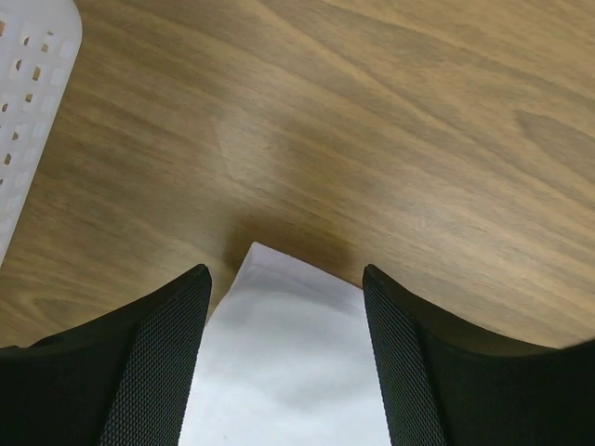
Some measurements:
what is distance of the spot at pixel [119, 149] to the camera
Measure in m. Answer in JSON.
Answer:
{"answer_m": 0.157}
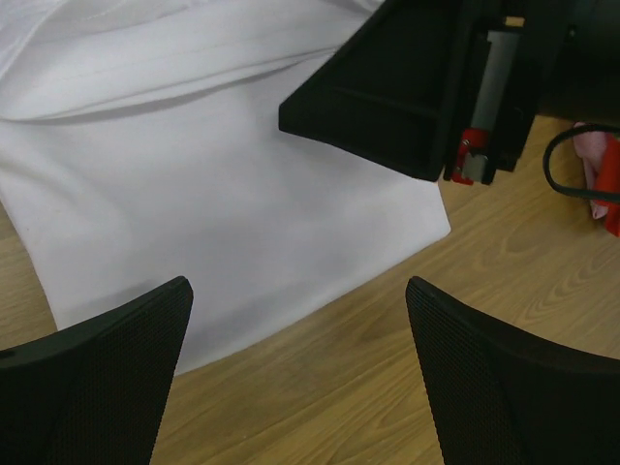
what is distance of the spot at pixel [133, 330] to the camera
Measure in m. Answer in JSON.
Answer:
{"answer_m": 0.101}
